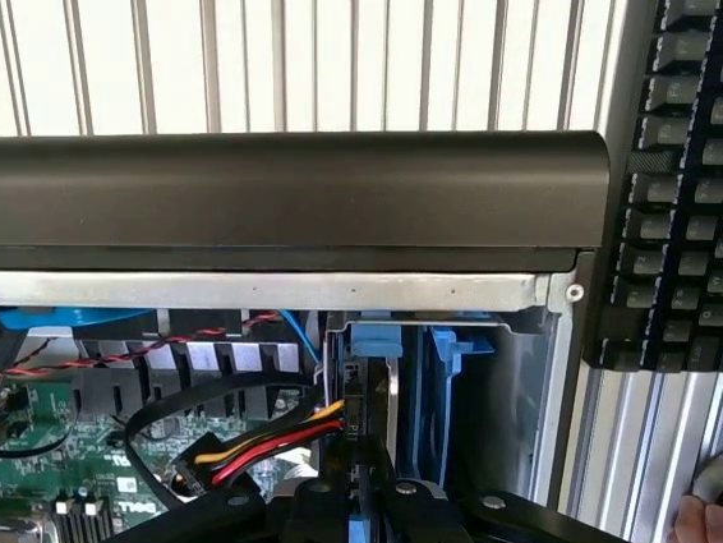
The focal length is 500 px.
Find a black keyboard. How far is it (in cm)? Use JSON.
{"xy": [659, 322], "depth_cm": 28.4}
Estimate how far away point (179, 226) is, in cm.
14.1
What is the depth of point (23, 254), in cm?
14.7
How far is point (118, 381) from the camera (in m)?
0.242
